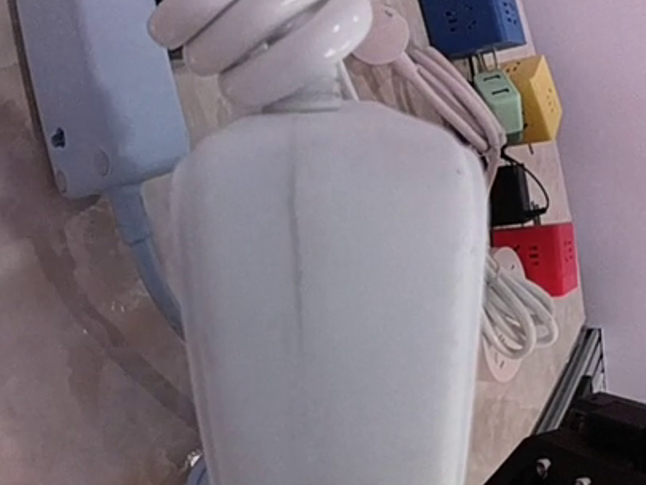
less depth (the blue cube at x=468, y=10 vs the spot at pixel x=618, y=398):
The spot at pixel x=618, y=398
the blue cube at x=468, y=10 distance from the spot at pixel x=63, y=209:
32.2 cm
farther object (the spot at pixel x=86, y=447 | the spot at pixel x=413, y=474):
The spot at pixel x=86, y=447
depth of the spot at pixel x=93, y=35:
14.7 cm
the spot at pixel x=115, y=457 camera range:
18.4 cm
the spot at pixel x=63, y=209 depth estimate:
18.0 cm
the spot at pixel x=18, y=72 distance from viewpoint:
16.9 cm
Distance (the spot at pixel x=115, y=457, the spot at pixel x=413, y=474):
16.0 cm
